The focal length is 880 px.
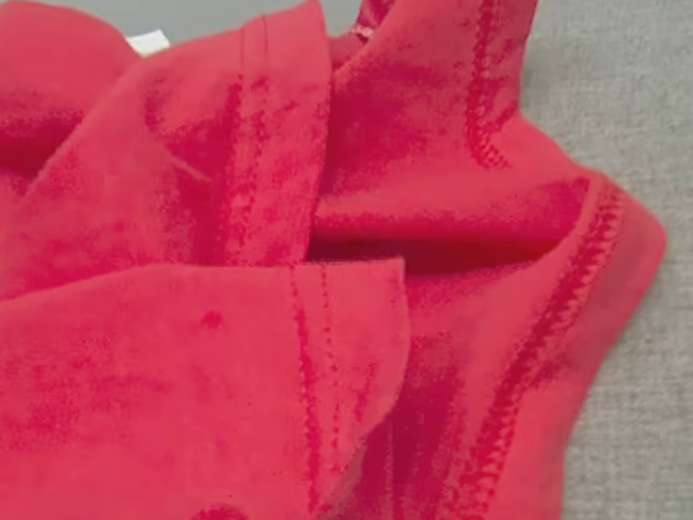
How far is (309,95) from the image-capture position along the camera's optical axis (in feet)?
0.553

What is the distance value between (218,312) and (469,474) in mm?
42

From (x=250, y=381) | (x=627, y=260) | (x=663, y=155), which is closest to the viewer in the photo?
(x=250, y=381)

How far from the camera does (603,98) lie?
0.687 feet

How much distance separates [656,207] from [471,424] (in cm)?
7.0

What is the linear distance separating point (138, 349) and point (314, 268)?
29 mm

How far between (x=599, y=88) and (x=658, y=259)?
2.74 inches

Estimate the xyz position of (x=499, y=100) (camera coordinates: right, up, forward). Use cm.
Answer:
(2.9, 3.0, 19.2)

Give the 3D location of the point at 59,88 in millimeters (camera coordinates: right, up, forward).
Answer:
(-61, 36, 193)

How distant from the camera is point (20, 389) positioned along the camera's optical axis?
127 millimetres

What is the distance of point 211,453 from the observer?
0.116 metres

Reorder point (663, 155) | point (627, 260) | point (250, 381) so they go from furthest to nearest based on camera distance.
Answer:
point (663, 155), point (627, 260), point (250, 381)

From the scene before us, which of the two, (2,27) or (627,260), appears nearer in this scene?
(627,260)

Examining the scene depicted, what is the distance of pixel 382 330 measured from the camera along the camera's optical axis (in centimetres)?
12.5

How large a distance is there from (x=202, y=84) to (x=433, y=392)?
0.242ft

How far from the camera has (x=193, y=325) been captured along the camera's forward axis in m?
0.128

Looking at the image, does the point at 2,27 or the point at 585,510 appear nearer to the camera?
the point at 585,510

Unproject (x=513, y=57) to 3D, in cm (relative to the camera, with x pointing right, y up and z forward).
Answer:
(3.3, 3.9, 19.8)

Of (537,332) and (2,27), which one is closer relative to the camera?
(537,332)

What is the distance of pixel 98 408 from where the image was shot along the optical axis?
12.5 cm

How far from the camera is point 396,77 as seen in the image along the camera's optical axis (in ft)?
0.594

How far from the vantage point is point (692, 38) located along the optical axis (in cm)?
22.6

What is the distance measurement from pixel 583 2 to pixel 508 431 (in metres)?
0.166
